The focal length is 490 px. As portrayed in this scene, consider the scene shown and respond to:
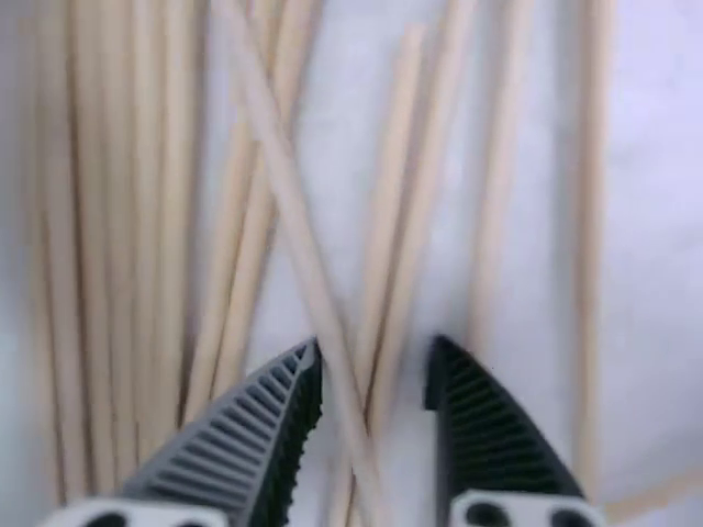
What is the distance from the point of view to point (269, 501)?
0.09 m

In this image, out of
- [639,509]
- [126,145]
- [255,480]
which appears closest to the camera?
[255,480]

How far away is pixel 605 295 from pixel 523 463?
0.06m

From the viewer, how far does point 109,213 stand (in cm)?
11.3

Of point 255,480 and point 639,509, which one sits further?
point 639,509

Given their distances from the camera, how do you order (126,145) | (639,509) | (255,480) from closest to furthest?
1. (255,480)
2. (126,145)
3. (639,509)

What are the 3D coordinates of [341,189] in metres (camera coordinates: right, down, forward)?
(-0.003, -0.018, 0.118)

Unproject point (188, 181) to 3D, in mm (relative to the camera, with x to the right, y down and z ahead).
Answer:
(-36, -18, 110)

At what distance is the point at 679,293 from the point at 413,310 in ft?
0.21

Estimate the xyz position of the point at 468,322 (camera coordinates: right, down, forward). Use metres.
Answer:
(0.030, 0.015, 0.129)

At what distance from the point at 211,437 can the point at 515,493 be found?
5.5cm

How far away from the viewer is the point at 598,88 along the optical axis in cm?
10.3

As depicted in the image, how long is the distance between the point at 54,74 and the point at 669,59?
127 millimetres

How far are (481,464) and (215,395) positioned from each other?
0.08 m

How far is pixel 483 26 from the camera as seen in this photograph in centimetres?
10.2

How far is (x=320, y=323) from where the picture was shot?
129 millimetres

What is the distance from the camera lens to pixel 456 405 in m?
0.10

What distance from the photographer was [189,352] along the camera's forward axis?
0.453 ft

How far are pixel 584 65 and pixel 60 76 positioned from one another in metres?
0.11

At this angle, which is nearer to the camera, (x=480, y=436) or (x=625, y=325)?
(x=480, y=436)

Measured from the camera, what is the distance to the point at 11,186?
118 mm

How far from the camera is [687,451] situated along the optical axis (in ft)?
0.46

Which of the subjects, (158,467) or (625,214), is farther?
(625,214)
